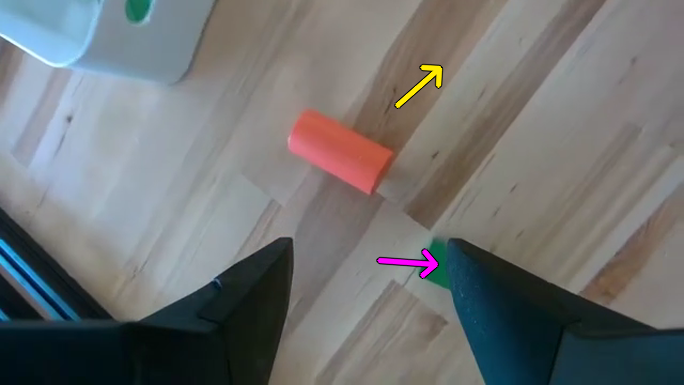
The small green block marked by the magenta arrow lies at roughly 20.6 cm from the camera.
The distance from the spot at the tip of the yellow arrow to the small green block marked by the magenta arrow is 11.9 cm.
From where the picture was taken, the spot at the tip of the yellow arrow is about 21.2 cm away.
